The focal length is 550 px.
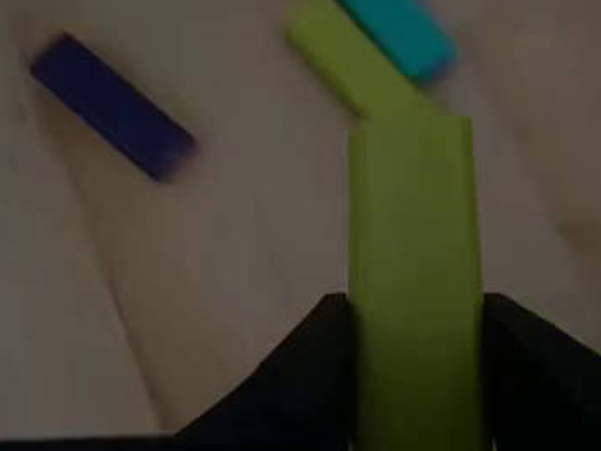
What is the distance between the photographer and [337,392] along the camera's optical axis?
0.07 meters

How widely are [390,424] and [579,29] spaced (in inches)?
8.64

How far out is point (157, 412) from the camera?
23.5 cm

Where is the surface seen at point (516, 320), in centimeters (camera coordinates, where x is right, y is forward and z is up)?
(3.5, 8.7, -1.6)

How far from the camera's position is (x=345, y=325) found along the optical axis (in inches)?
3.51

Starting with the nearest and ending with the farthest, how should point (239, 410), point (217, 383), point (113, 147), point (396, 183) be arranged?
point (239, 410) → point (396, 183) → point (217, 383) → point (113, 147)

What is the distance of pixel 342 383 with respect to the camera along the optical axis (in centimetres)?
7.8

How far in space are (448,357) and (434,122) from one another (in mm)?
44

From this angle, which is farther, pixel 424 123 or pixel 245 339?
pixel 245 339

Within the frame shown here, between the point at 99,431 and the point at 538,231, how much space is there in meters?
0.20

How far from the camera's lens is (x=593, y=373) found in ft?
0.22

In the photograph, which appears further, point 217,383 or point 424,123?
point 217,383

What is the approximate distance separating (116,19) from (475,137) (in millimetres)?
172

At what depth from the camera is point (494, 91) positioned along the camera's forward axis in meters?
0.23

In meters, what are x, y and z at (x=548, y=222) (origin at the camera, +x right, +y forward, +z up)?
(0.105, 0.224, 0.001)

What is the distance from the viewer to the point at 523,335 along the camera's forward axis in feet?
0.26

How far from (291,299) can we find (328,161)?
0.201ft

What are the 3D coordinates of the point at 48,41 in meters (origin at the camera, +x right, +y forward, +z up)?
(-0.114, 0.267, 0.084)

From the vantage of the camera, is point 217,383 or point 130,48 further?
point 130,48

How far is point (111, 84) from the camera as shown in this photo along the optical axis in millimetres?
246

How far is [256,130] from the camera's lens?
0.25 m

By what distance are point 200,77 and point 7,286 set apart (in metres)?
0.12

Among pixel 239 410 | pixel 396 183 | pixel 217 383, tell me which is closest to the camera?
pixel 239 410
